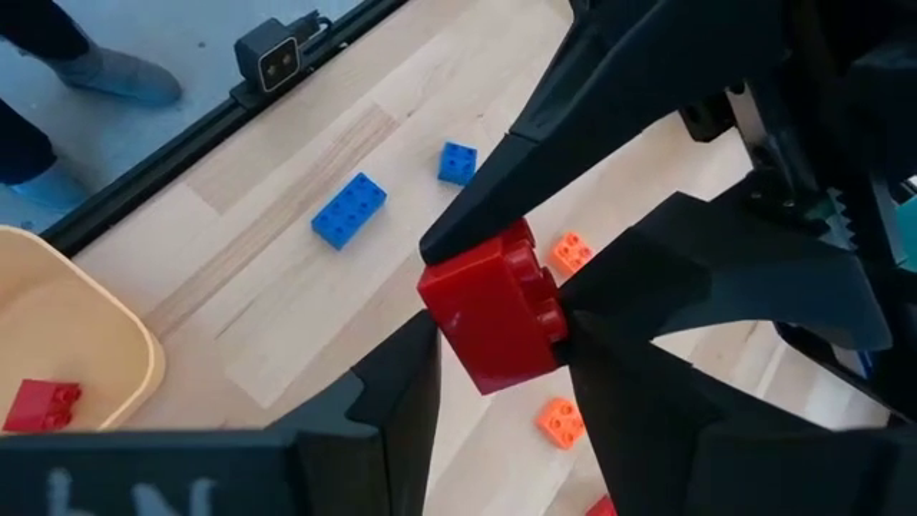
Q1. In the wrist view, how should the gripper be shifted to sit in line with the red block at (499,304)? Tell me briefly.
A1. 0.001 m left and 0.012 m up.

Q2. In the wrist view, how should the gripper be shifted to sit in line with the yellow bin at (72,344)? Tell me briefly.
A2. 0.292 m left and 0.124 m down.

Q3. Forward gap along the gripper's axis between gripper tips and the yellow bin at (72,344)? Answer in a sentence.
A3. It's 0.195 m.

